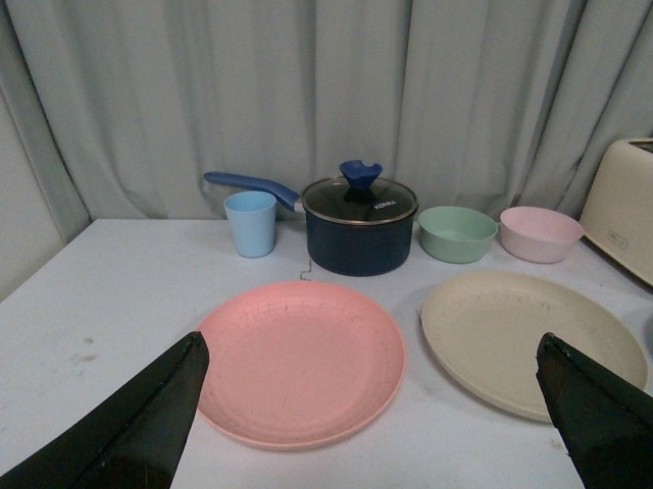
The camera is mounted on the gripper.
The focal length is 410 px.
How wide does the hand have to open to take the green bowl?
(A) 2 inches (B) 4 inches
B
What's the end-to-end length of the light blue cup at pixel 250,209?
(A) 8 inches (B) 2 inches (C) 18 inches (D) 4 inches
D
